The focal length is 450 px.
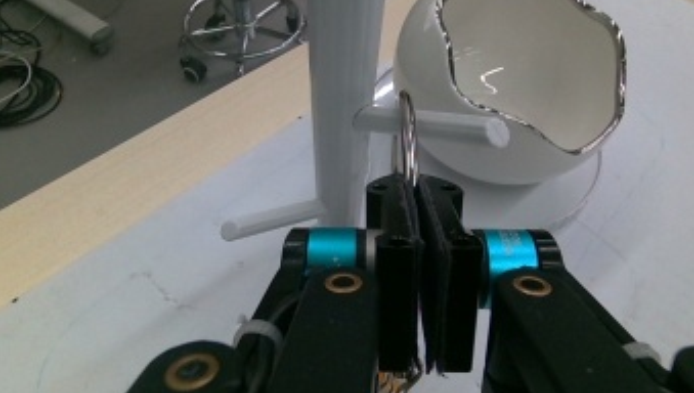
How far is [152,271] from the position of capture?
25.5 centimetres

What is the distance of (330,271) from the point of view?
0.076m

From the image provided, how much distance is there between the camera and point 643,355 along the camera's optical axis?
0.061 metres

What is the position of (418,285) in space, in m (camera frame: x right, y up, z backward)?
(0.014, -0.017, -0.084)

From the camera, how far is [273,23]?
4.520ft

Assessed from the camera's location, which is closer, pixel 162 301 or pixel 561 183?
pixel 162 301

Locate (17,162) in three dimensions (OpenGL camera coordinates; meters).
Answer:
(-0.803, 0.083, -1.112)

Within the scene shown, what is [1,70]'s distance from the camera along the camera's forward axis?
127.8cm

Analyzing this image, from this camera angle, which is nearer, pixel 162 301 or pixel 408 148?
pixel 408 148

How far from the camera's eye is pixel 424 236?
9.2 cm

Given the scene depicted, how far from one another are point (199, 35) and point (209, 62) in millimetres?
83

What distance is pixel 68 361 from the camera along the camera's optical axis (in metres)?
0.228

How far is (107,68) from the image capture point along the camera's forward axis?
129.9 centimetres

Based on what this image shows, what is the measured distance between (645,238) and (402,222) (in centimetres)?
26.0

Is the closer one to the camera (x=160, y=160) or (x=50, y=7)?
(x=160, y=160)

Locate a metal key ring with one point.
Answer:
(406, 138)

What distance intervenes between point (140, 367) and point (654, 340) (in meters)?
0.276

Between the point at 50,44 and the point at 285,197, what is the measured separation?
142.9cm
